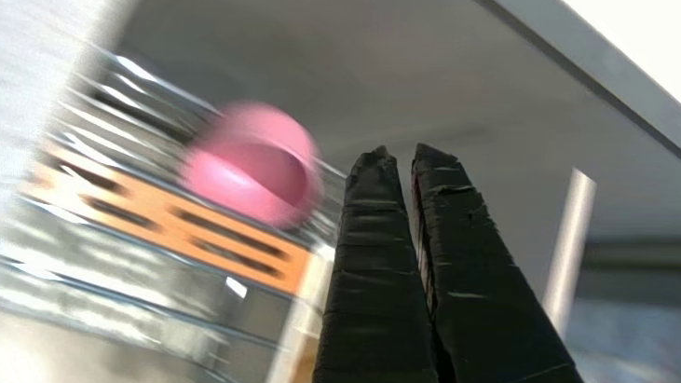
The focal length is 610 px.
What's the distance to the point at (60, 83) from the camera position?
The point at (60, 83) sits about 236 mm away.

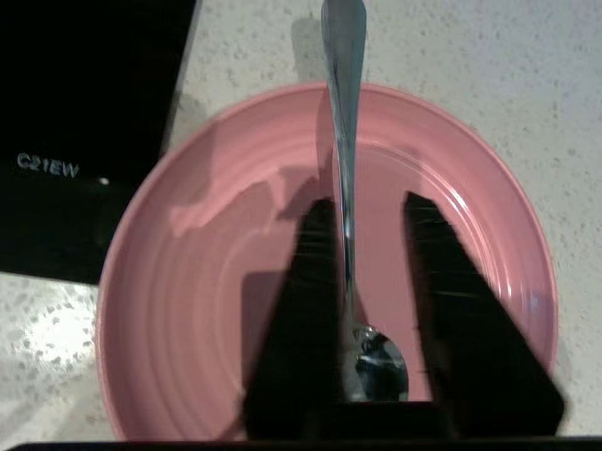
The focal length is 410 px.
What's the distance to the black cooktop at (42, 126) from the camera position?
The black cooktop at (42, 126) sits about 173 mm away.

